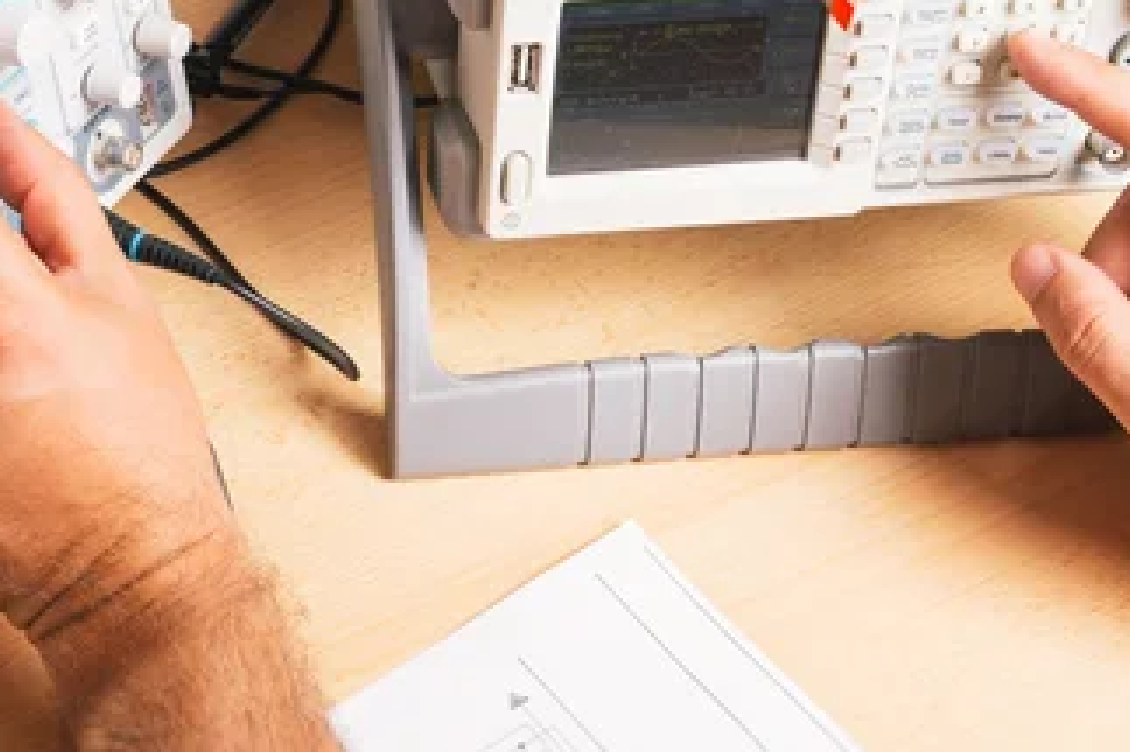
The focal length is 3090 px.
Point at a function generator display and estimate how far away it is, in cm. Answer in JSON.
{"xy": [687, 82], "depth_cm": 92.2}
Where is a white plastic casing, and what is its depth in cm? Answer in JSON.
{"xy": [883, 33], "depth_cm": 90.9}
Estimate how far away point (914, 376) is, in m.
0.97
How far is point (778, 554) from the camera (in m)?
0.95
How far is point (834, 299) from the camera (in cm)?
101.3
